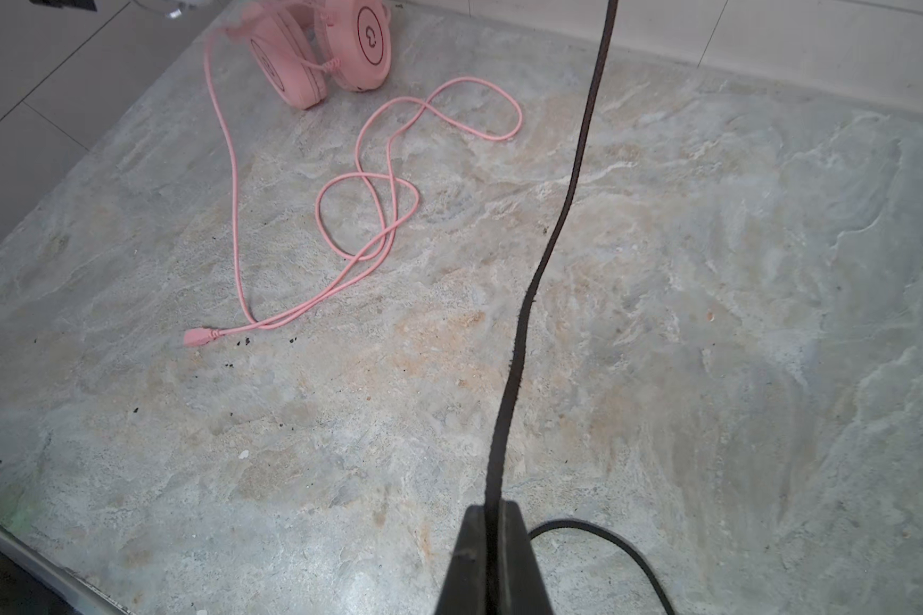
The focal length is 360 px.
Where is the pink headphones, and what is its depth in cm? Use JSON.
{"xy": [338, 6], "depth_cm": 38.6}
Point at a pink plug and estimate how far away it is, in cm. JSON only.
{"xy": [197, 337], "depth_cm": 35.7}
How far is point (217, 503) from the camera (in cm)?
31.0
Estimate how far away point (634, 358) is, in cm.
33.0
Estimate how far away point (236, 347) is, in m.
0.359
